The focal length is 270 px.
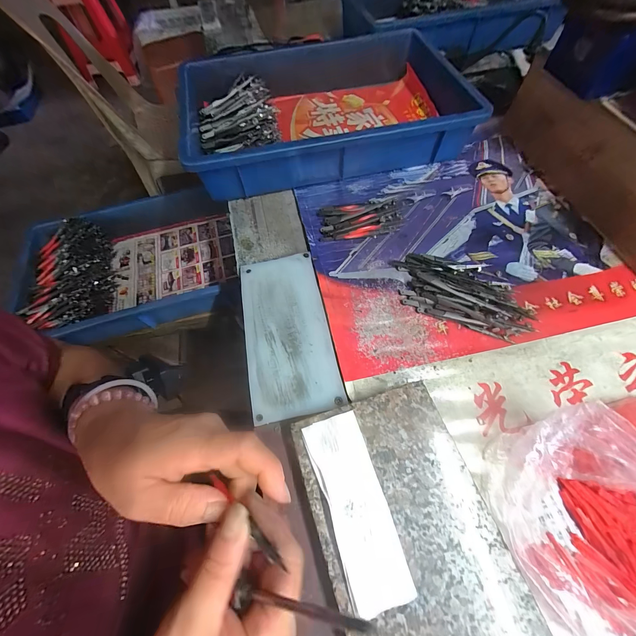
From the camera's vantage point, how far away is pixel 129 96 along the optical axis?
1022mm

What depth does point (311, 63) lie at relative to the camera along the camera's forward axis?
0.494m

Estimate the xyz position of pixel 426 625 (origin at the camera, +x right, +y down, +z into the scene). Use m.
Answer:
(0.074, 0.210, 0.187)

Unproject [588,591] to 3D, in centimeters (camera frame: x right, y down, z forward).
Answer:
(19.0, 19.2, 19.3)

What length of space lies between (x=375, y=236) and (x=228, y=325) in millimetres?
677

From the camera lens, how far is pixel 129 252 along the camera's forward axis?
625mm

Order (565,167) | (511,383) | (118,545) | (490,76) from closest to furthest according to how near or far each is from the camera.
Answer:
1. (118,545)
2. (511,383)
3. (565,167)
4. (490,76)

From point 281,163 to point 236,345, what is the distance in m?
0.688

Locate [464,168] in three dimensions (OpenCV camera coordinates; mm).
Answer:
(232, -236, 434)

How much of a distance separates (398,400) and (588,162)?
0.412 metres

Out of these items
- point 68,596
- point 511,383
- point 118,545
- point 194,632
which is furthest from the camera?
point 511,383

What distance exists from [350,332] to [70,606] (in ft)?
0.993

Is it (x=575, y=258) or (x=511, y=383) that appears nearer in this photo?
(x=511, y=383)

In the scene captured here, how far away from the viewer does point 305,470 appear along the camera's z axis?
0.232 m

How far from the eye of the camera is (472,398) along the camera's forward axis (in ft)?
0.914

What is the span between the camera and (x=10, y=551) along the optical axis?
182mm

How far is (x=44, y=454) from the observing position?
21.0 cm

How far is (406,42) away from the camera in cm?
50.5

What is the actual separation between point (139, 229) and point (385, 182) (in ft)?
1.831

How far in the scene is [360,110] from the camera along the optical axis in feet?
1.709

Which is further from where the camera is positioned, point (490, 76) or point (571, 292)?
point (490, 76)

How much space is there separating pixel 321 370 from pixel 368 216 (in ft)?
0.732

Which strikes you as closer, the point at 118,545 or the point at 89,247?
the point at 118,545
